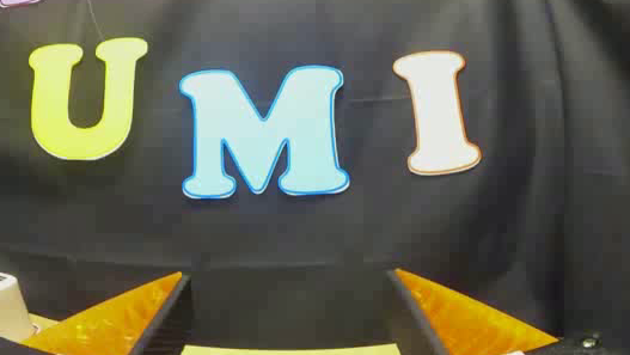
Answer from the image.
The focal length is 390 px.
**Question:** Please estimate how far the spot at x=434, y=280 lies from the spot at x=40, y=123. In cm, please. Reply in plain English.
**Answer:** Measured in 3D, the distance from the spot at x=434, y=280 to the spot at x=40, y=123 is 97.8 cm.

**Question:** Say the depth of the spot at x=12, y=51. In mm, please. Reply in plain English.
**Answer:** In this image, the depth of the spot at x=12, y=51 is roughly 759 mm.

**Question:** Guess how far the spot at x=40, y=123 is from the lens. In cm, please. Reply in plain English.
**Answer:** The camera sees the spot at x=40, y=123 at a depth of 75.6 cm.

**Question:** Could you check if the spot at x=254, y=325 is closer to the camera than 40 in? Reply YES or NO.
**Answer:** YES

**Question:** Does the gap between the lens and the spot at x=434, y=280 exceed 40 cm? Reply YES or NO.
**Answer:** YES

